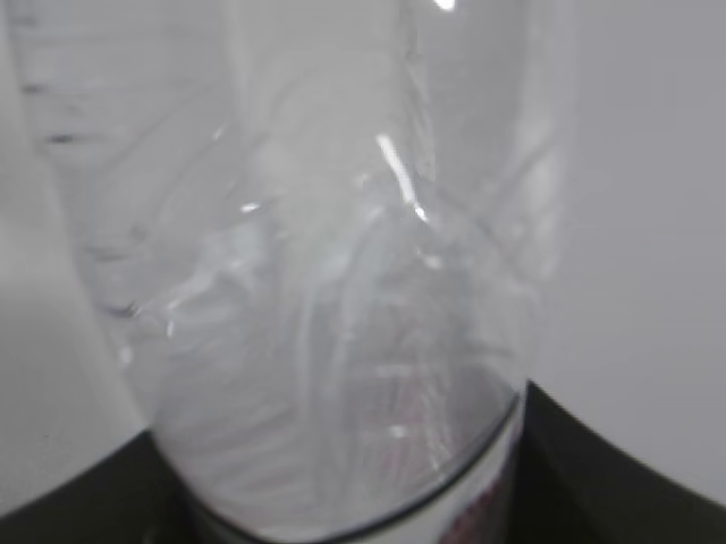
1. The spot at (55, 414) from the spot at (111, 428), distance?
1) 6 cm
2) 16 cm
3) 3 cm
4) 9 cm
3
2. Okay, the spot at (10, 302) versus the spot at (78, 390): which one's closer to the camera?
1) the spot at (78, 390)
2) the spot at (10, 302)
2
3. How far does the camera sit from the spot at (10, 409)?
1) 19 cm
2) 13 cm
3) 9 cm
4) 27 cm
1
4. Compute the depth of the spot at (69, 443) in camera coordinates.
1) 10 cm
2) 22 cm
2
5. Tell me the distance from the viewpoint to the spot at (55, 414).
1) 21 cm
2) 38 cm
1
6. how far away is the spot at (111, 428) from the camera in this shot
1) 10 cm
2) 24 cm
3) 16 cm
2
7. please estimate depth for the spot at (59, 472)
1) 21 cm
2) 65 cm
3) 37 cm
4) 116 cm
1
